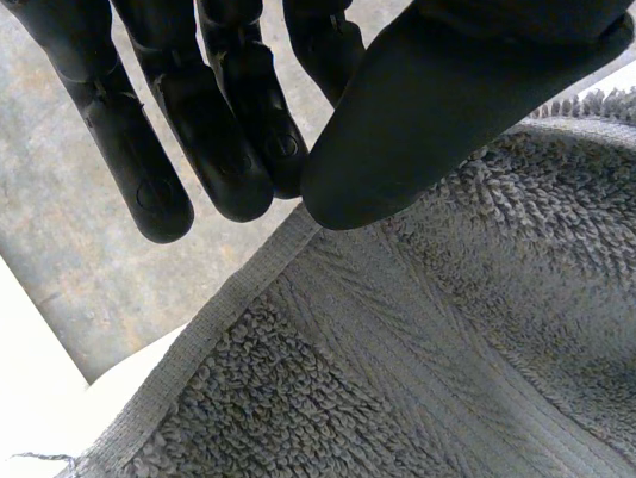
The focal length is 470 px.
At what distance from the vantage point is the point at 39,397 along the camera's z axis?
1.800 feet

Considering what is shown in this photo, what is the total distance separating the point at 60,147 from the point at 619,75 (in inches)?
35.08

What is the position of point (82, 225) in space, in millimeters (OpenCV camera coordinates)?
(-344, -19, 665)

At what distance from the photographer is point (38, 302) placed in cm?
66.2

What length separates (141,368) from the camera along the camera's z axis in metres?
0.637

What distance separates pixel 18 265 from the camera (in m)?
0.651

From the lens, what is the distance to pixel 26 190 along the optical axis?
0.642 metres

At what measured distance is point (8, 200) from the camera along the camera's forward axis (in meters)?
0.638

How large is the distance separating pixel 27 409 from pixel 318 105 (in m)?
0.556

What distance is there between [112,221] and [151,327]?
17.1cm

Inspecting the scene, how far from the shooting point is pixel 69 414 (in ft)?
1.944

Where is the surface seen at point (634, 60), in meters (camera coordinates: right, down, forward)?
(0.548, -0.311, 0.822)

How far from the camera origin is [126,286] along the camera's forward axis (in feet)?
2.262

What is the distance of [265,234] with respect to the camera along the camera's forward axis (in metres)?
0.725

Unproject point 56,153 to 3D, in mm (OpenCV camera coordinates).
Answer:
(-373, -123, 645)

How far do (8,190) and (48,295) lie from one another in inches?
6.30
